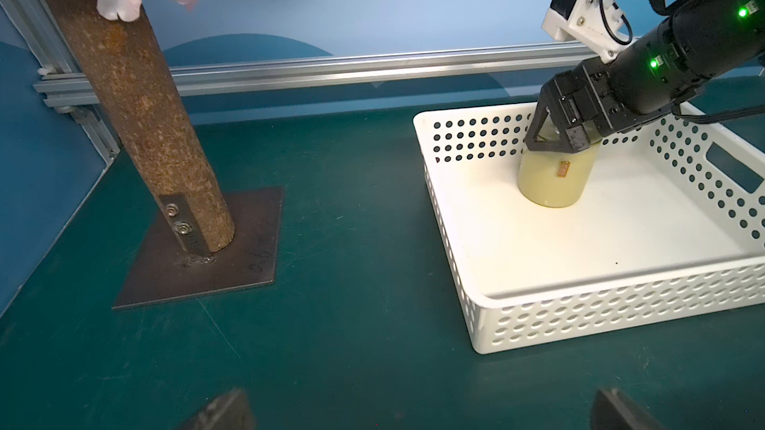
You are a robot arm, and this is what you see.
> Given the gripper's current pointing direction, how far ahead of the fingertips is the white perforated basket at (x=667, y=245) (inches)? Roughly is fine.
10 in
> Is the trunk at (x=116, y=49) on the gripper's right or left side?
left
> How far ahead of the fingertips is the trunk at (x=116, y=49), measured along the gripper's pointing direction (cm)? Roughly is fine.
19 cm
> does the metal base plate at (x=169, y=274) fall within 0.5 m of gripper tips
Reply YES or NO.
YES
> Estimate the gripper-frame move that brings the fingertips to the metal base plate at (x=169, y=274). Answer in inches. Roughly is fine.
left 9 in, down 5 in and forward 8 in
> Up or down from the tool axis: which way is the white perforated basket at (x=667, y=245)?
down
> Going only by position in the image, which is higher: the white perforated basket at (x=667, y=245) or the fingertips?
the white perforated basket at (x=667, y=245)
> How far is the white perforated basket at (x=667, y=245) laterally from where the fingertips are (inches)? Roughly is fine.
right 10 in
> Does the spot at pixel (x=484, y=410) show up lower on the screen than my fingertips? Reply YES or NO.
YES
